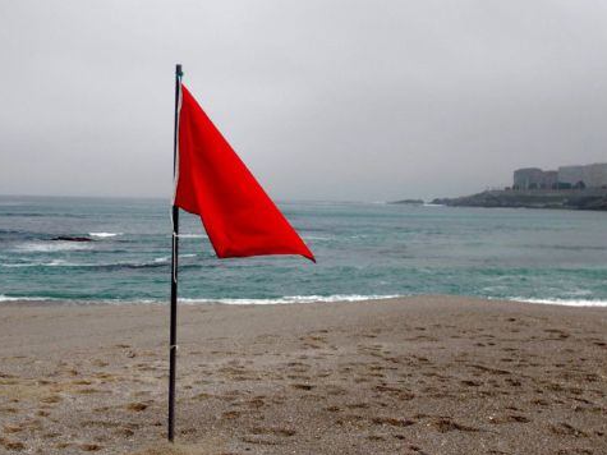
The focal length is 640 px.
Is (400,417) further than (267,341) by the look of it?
No

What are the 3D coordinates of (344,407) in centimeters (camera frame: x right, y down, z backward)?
(34, 165, -610)

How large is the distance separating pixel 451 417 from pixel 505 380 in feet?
5.98

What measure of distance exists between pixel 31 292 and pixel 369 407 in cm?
1458

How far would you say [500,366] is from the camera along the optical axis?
8316mm

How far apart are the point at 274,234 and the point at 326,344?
18.4ft

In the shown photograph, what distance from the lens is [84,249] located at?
109 ft

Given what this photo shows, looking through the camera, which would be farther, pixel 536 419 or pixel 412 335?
pixel 412 335

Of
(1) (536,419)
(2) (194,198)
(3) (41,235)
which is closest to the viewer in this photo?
(2) (194,198)

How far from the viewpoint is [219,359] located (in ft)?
27.2

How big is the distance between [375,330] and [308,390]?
441 cm

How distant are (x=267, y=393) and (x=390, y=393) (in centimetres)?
122

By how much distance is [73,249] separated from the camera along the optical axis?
108 ft

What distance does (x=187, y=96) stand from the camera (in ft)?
13.9

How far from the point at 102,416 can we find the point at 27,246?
32054mm

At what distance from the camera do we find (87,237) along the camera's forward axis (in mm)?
42311

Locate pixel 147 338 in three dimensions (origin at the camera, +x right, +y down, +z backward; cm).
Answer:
(-255, 181, -1020)

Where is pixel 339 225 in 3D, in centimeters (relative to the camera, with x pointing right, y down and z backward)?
(347, -21, -7012)

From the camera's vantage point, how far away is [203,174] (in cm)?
420

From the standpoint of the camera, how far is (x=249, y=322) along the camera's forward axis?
39.3ft

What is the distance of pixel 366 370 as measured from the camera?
7.77 m

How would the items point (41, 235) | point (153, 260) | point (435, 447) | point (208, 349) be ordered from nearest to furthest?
point (435, 447)
point (208, 349)
point (153, 260)
point (41, 235)

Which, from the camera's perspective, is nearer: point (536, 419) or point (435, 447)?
point (435, 447)
